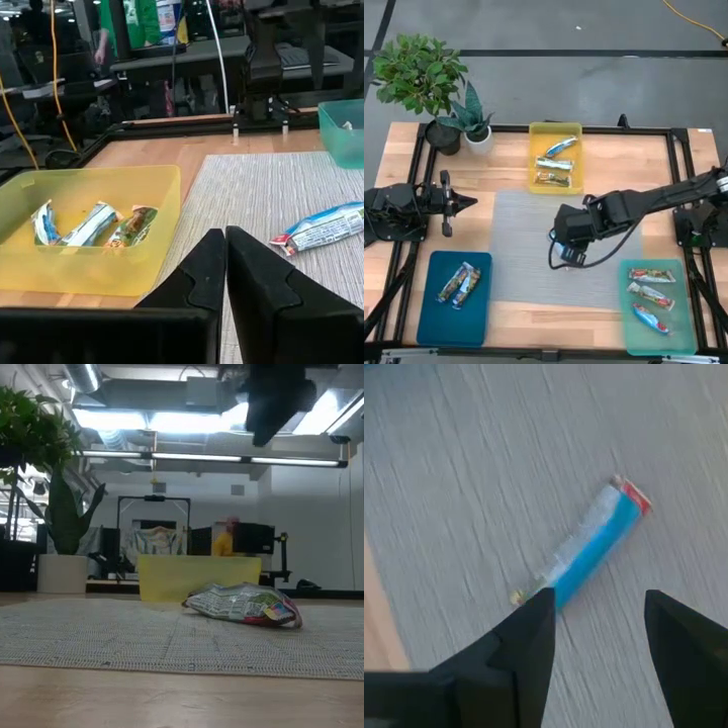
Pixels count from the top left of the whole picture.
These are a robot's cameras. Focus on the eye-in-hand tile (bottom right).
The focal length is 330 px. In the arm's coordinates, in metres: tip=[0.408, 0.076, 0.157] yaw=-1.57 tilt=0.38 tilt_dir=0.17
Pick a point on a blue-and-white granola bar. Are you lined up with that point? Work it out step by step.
Blue-and-white granola bar: at (587, 546)
Spot straight below the gripper: (600, 574)
Error right in the image ≈ -0.010 m
Error up in the image ≈ 0.021 m
Image right, in the arm's axes = (cos(yaw), sin(yaw)) = (cos(-1.57), sin(-1.57)) = (0.001, -1.000)
Image up, in the arm's axes = (-sin(yaw), cos(yaw)) = (1.000, 0.001)
Move = error right × image right + error up × image up = -0.010 × (0.001, -1.000) + 0.021 × (1.000, 0.001) = (0.021, 0.010) m
Target = tip + move = (0.408, 0.076) + (0.021, 0.010) = (0.429, 0.086) m
Distance to move = √(0.021² + 0.010²) = 0.023 m
Lined up (within 0.02 m)? 0.023 ≥ 0.02, so no
